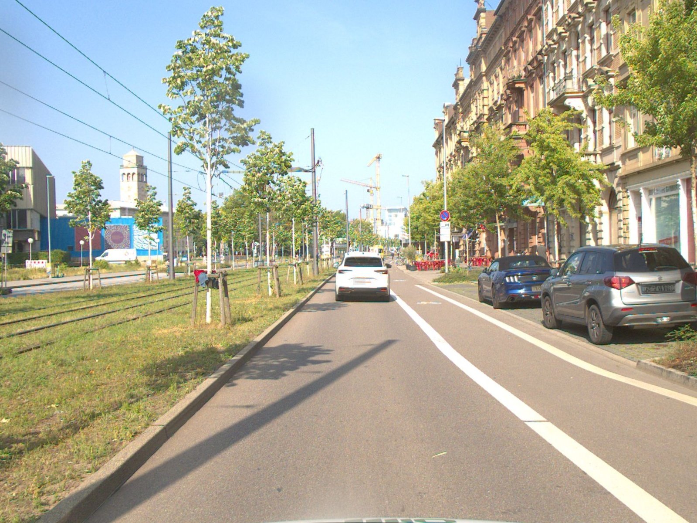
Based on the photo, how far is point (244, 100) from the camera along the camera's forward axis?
15002 millimetres

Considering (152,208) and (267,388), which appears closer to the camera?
(267,388)

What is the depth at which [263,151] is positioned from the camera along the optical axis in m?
24.3

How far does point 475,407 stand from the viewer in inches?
283

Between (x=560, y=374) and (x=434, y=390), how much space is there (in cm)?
213

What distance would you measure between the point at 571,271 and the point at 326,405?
24.8 feet

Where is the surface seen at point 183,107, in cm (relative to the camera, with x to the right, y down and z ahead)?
(-328, -291, 1405)

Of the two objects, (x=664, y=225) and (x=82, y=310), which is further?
(x=664, y=225)

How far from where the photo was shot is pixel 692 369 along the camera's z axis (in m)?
8.57

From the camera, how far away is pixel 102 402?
7.13m

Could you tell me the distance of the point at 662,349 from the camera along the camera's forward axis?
10.7 m

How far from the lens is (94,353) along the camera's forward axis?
36.4 ft

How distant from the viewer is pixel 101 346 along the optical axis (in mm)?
11951

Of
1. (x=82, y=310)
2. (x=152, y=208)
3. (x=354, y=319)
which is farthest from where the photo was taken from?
(x=152, y=208)

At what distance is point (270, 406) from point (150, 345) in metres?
5.05

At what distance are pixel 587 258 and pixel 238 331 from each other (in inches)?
255

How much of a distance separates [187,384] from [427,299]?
14792 millimetres

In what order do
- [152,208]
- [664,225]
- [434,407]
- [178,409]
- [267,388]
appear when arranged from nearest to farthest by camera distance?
[178,409], [434,407], [267,388], [664,225], [152,208]

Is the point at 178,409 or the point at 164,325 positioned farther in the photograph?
the point at 164,325

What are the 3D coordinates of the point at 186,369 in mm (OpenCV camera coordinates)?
(-2026, 1289, 8833)

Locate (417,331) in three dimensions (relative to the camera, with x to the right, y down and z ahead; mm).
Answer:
(1360, 1297, 13795)

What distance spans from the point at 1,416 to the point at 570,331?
32.7 feet

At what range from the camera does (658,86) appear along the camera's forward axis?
1478cm
